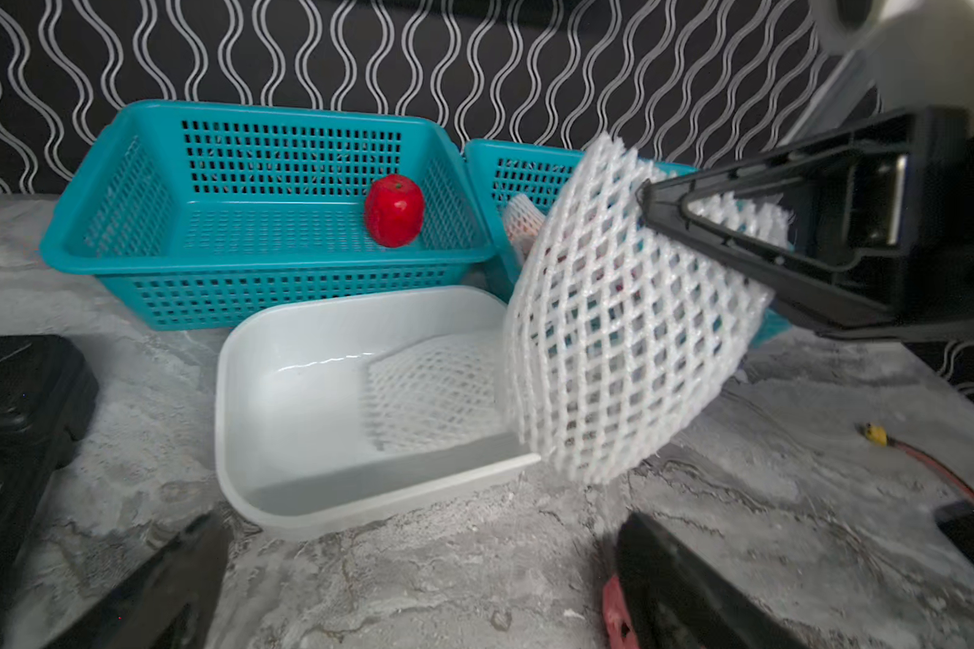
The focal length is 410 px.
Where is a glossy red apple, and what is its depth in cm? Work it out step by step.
Position in the image: (396, 207)
Edge pixels: (364, 210), (424, 210)
Apparent span = 424 - 364 = 60 px
Real span ≈ 6.9 cm
Distance = focal length * real span / apparent span = 410 * 6.9 / 60 = 47.1 cm
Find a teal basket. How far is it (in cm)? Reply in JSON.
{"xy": [208, 210], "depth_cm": 50.0}
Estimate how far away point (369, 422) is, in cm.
34.4
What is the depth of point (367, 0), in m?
0.437
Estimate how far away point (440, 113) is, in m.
0.525
